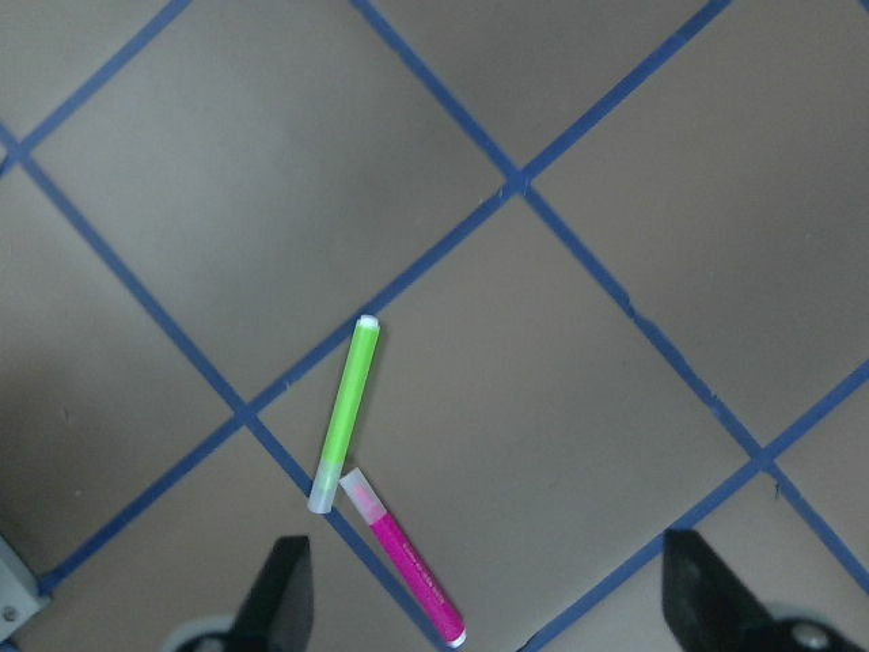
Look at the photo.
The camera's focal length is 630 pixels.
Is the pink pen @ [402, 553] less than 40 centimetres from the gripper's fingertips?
yes
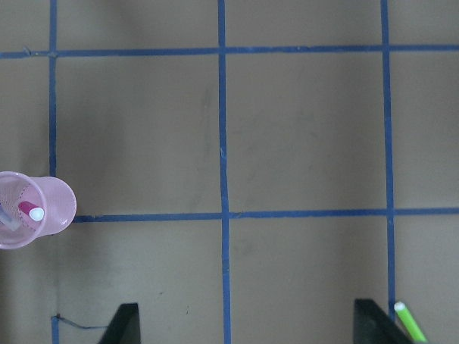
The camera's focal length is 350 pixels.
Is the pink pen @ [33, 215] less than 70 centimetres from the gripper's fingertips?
yes
